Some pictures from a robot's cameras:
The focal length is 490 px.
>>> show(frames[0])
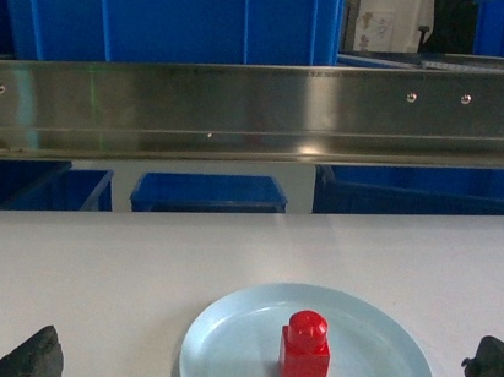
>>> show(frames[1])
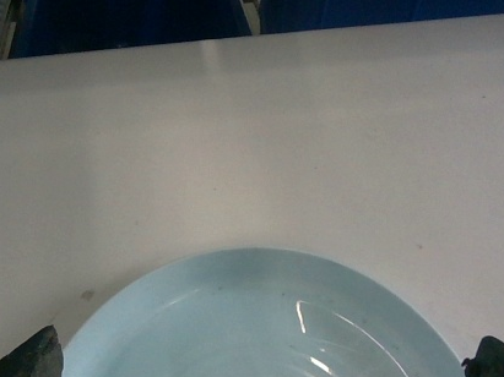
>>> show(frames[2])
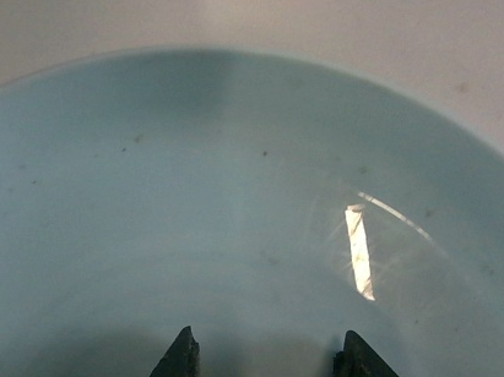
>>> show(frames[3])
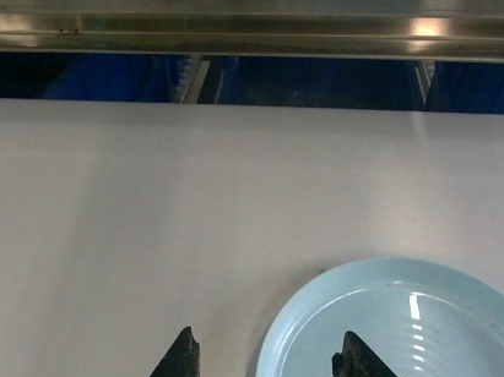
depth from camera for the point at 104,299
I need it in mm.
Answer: Somewhere near 337 mm.
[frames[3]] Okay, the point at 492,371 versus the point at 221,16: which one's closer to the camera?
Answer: The point at 492,371, by the look of it.
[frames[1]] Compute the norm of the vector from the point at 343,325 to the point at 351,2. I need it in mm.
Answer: My estimate is 482 mm.
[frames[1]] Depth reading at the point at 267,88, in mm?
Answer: Looks like 325 mm.
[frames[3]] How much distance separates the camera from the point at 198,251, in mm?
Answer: It's 363 mm away.
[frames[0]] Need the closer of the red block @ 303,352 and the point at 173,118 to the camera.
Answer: Pretty sure it's the red block @ 303,352.
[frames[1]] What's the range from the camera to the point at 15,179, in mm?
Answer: It's roughly 266 mm from the lens.
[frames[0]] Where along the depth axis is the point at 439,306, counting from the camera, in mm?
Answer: Approximately 454 mm.
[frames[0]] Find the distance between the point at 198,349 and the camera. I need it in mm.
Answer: Maybe 373 mm.
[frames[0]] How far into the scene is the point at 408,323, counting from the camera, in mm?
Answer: 426 mm or so.
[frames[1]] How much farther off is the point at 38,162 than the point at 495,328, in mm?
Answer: 40 mm farther.
